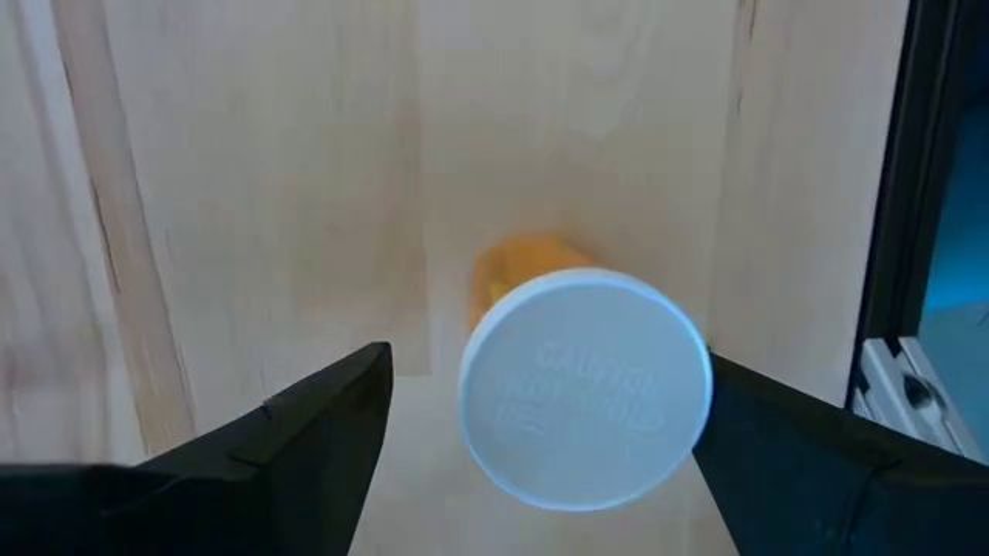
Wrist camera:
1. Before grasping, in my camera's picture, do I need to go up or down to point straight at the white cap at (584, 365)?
Up
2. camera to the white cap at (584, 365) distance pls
8.2 cm
